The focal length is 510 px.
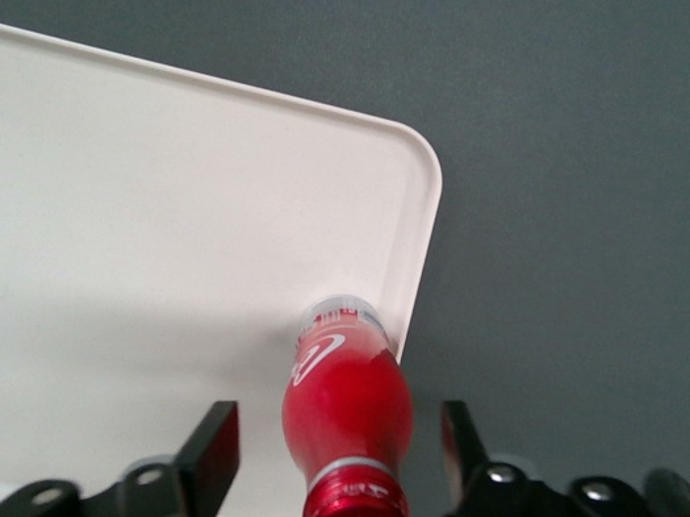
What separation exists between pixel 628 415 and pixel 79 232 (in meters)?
0.350

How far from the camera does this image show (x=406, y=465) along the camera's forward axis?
12.33 inches

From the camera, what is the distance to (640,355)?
0.315 metres

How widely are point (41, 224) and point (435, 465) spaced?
26.7 centimetres

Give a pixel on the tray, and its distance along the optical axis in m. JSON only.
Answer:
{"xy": [136, 261], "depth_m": 0.285}

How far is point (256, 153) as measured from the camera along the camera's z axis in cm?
28.2

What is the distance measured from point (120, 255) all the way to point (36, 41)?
0.120 m

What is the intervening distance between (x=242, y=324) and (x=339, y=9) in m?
0.184

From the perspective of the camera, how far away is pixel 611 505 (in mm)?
91

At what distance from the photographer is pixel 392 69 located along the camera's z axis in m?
0.281

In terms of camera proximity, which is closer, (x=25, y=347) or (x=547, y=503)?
(x=547, y=503)

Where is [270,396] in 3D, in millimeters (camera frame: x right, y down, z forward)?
(-43, 80, 298)

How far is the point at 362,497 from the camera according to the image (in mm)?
128

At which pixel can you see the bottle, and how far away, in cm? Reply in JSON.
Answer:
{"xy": [345, 404], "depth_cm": 16.9}

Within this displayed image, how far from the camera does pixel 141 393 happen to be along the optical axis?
29.4 cm

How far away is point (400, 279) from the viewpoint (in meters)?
0.296

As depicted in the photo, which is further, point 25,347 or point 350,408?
point 25,347

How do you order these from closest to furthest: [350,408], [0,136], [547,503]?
1. [547,503]
2. [350,408]
3. [0,136]

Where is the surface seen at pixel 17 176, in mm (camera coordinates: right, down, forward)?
(-175, -44, 275)
